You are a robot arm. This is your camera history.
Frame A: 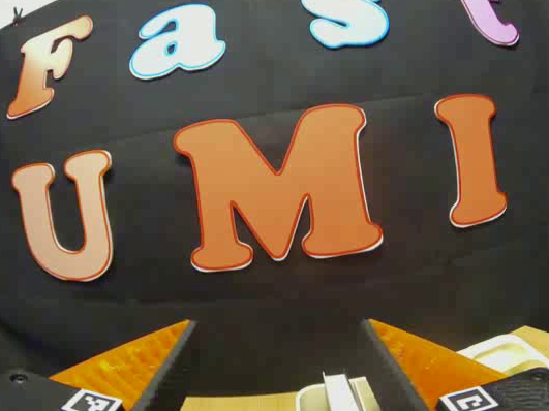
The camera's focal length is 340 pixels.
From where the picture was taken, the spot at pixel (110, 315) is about 65 cm away.
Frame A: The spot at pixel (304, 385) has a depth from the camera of 67 cm.
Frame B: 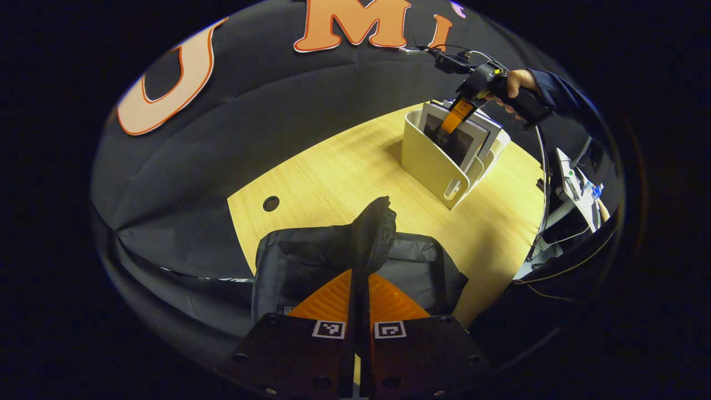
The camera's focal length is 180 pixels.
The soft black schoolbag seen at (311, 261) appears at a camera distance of 33 cm.
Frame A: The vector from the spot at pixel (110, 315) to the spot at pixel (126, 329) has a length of 5 cm.
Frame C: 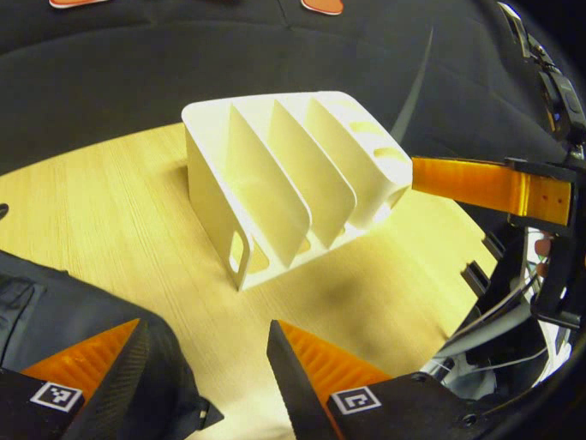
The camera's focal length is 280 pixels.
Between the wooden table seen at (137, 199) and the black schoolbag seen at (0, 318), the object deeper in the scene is the wooden table.
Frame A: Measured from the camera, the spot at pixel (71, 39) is 65 cm away.
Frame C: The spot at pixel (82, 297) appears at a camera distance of 25 cm.
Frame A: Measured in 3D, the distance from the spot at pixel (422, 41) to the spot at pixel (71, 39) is 88 cm.
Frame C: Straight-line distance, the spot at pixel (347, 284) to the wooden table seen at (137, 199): 40 cm.
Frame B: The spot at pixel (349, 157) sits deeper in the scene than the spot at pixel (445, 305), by 29 cm.
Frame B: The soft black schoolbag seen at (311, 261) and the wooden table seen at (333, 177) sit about 29 cm from each other.
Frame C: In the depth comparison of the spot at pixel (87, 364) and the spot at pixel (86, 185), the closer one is the spot at pixel (87, 364).
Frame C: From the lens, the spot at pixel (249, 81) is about 61 cm away.
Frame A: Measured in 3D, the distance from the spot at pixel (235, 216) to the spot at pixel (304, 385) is 48 cm.
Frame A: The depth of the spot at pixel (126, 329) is 65 cm.
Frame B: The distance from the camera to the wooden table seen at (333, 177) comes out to 52 cm.
